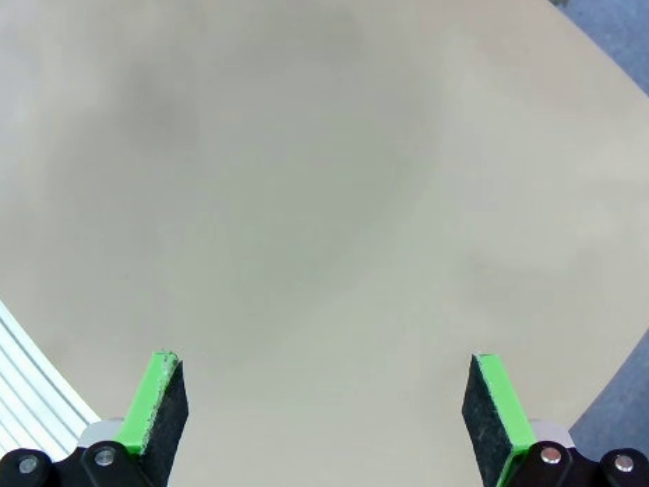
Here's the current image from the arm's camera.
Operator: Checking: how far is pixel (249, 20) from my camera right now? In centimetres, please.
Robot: 44.2
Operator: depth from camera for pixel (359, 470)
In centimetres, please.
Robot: 42.0
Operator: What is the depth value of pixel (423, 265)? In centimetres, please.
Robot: 42.7
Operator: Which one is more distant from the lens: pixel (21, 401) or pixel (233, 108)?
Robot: pixel (21, 401)
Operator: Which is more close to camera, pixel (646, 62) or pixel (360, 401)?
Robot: pixel (360, 401)
